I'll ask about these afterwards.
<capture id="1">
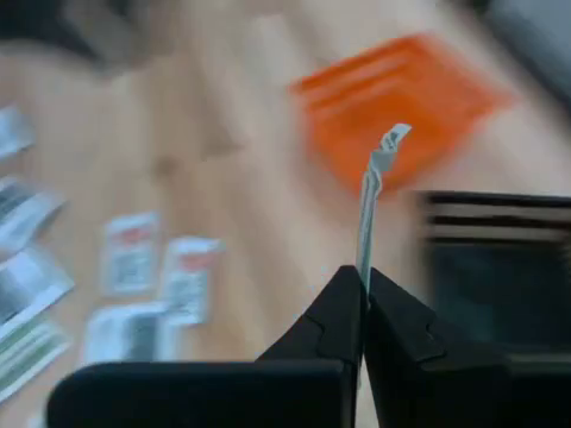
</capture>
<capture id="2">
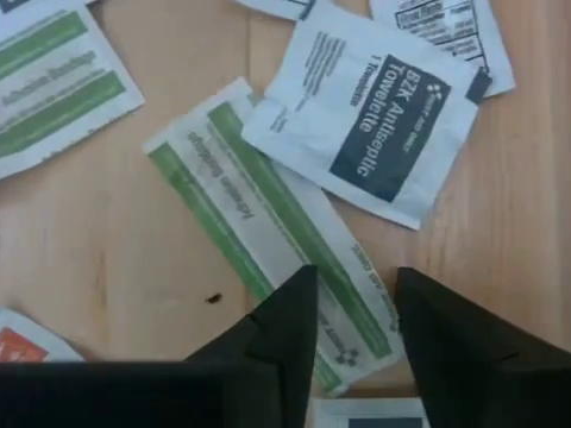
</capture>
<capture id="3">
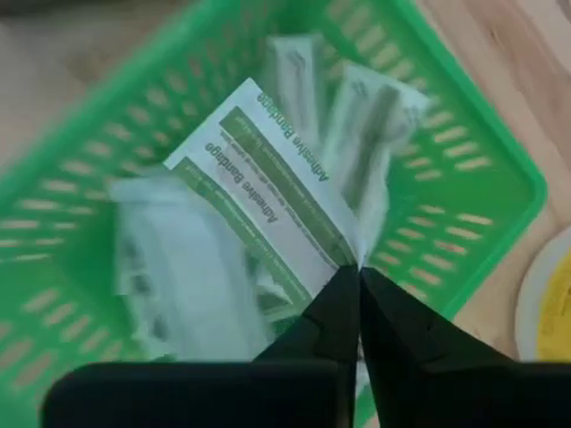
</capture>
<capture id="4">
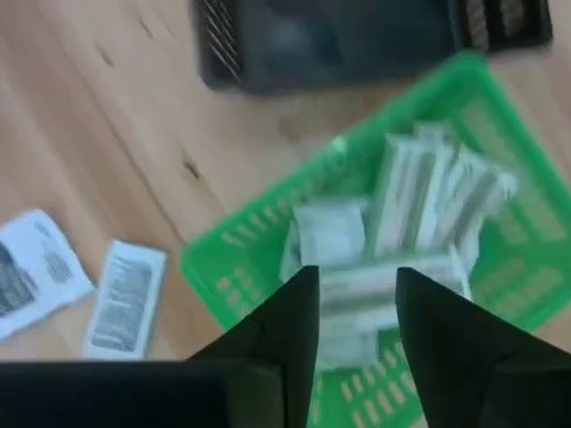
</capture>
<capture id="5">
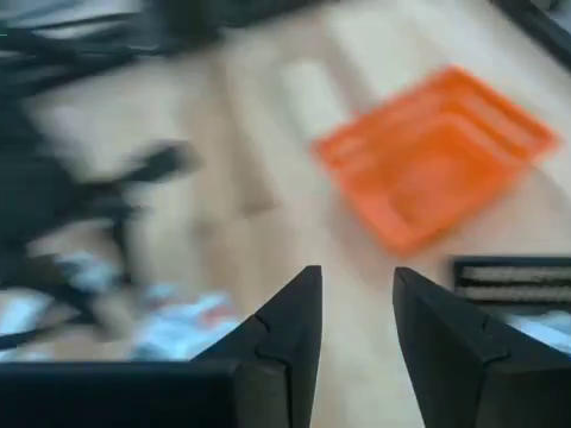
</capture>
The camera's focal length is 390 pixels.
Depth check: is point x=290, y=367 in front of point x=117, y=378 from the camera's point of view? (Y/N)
N
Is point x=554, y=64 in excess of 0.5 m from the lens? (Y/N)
N
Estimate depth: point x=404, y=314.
It's roughly 0.092 m from the lens.
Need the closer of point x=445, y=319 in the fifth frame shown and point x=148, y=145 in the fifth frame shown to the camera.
I'd say point x=445, y=319 in the fifth frame shown.
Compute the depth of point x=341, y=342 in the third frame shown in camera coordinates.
Looks like 0.064 m.
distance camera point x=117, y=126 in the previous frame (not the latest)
That's 0.215 m.
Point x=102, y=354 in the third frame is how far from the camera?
Close to 0.144 m.
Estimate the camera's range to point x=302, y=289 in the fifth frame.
Looks like 0.089 m.
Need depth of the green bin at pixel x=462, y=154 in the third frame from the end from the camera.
Its depth is about 0.136 m.
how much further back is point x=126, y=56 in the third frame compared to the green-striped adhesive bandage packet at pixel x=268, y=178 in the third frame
Something like 0.023 m.
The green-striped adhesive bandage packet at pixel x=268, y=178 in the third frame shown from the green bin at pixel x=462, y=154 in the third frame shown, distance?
It comes to 0.072 m.
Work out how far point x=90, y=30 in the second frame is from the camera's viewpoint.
About 0.098 m from the camera.
